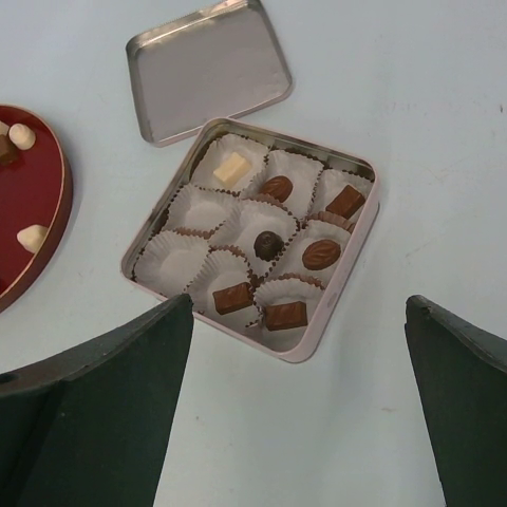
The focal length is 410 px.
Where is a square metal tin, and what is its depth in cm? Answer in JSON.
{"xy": [209, 63], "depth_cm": 50.3}
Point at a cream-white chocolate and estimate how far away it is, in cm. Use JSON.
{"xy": [22, 136], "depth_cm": 49.7}
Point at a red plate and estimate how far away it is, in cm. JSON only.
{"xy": [26, 192], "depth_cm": 47.7}
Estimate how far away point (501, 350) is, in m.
0.09
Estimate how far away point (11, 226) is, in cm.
46.4
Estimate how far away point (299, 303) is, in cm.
35.7
